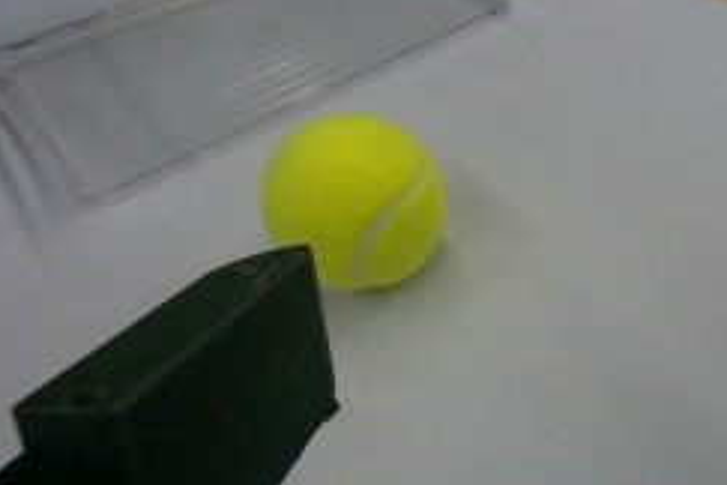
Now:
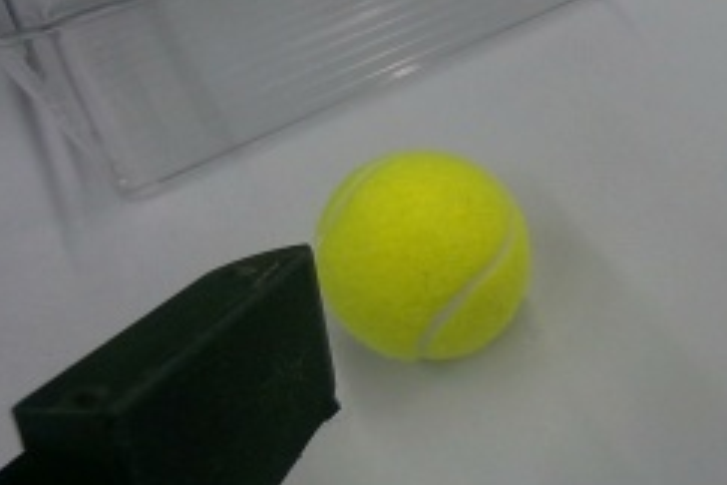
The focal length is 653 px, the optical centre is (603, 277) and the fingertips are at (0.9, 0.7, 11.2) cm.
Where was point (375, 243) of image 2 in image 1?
[308, 177]
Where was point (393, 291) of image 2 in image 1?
[327, 215]
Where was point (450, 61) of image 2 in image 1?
[370, 76]
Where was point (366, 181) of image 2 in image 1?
[300, 134]
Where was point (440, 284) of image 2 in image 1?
[366, 205]
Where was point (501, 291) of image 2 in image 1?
[421, 217]
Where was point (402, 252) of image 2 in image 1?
[332, 182]
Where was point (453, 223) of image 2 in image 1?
[373, 156]
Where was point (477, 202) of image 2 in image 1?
[394, 142]
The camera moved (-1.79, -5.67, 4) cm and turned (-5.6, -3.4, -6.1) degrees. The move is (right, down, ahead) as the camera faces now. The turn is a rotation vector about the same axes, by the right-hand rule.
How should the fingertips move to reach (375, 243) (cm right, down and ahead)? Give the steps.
Same point in image 1: (308, 177)
Lens distortion: small
Corrected for the turn = (308, 177) rotated by (5.6, 3.4, 6.1) degrees = (363, 85)
Parallax in y = 85 − 243 = -158 px
Pixels from centre = 85 − 277 = -192 px
Depth = (focal length × move down − pixels from centre × move ahead) / parallax = (653 × (-5.67) − (-192) × 4) / (-158) = (-3702.51 − (-768)) / (-158) = -2934.51 / (-158) = 18.6 cm
Right of the camera = (x − centre x) × depth / focal length = (375 − 603) × 18.6 / 653 = -6.5 cm
Down from the camera = (y − centre y) × depth / focal length = (243 − 277) × 18.6 / 653 = -1.0 cm
Offset = (right, down, depth) − fingertips = (-6.5, -1.0, 18.6) − (0.9, 0.7, 11.2) = (-7.4, -1.7, 7.4) cm
Between the fingers? no
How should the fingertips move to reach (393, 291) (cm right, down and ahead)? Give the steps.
Same point in image 1: (327, 215)
Lens distortion: small
Corrected for the turn = (327, 215) rotated by (5.6, 3.4, 6.1) degrees = (379, 125)
Parallax in y = 125 − 291 = -166 px
Pixels from centre = 125 − 277 = -152 px
Depth = (focal length × move down − pixels from centre × move ahead) / parallax = (653 × (-5.67) − (-152) × 4) / (-166) = (-3702.51 − (-608)) / (-166) = -3094.51 / (-166) = 18.6 cm
Right of the camera = (x − centre x) × depth / focal length = (393 − 603) × 18.6 / 653 = -6.0 cm
Down from the camera = (y − centre y) × depth / focal length = (291 − 277) × 18.6 / 653 = 0.4 cm
Offset = (right, down, depth) − fingertips = (-6.0, 0.4, 18.6) − (0.9, 0.7, 11.2) = (-6.9, -0.3, 7.4) cm
Between the fingers? no
